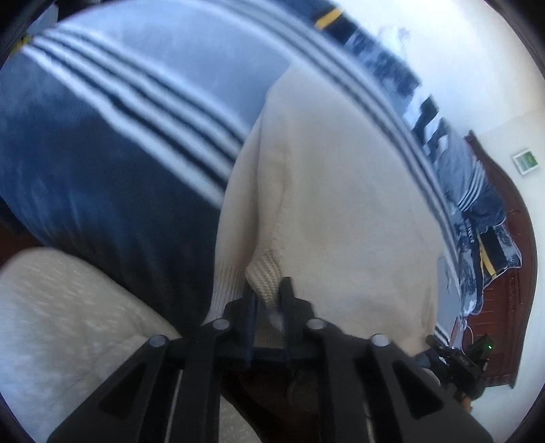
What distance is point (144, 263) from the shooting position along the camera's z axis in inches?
4.49

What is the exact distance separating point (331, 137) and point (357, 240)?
0.128 meters

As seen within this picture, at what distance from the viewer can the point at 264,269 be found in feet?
0.382

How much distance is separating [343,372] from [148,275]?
0.119 metres

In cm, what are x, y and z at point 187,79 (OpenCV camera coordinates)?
(-7.6, -13.6, 14.6)

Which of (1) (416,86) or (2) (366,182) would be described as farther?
(1) (416,86)

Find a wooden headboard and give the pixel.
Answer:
(504,273)

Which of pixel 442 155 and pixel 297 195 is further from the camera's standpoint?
pixel 442 155

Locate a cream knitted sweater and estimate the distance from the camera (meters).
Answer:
(341,187), 0.217 meters

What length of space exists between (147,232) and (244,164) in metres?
0.086

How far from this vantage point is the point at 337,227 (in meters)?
0.201

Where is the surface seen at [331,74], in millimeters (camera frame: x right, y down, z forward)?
(130, -326, 345)

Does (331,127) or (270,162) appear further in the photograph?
(331,127)

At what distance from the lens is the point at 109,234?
4.13 inches

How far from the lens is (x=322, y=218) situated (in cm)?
19.1

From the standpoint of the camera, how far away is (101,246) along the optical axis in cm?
10.1

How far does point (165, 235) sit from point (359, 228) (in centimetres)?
19.3

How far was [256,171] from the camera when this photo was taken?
0.155 meters

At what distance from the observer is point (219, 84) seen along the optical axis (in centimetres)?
16.4
